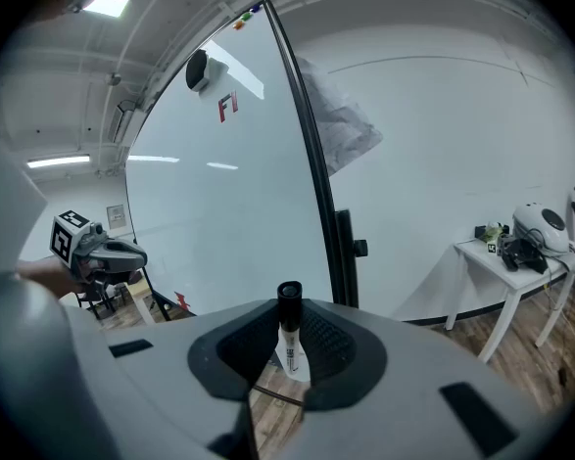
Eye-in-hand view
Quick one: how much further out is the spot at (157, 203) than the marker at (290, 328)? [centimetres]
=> 33.4
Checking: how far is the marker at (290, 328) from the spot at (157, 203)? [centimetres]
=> 61.3
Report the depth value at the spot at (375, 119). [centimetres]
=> 18.7
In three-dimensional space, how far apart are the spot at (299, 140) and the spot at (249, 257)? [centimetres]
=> 22.8
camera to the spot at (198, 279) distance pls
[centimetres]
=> 40.4
